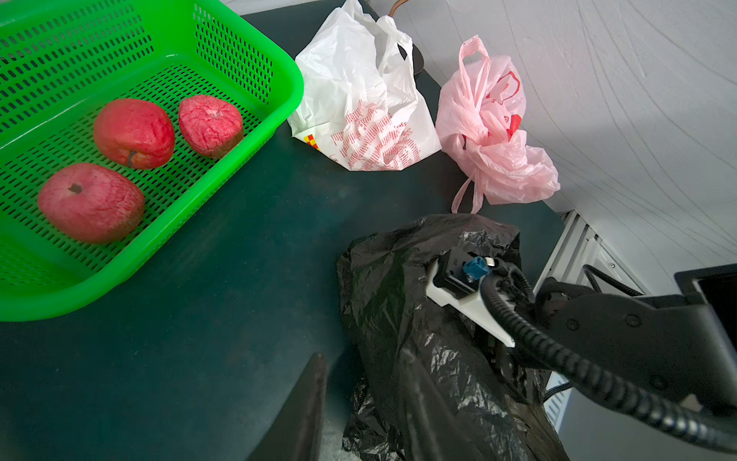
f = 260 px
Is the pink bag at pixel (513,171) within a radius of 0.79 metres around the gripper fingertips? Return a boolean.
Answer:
true
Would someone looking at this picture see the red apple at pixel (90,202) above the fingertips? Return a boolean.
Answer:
true
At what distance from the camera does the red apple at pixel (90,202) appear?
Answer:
about 0.243 metres
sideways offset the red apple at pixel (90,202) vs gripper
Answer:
left: 0.259 metres
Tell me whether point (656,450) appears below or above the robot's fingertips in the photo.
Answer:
below
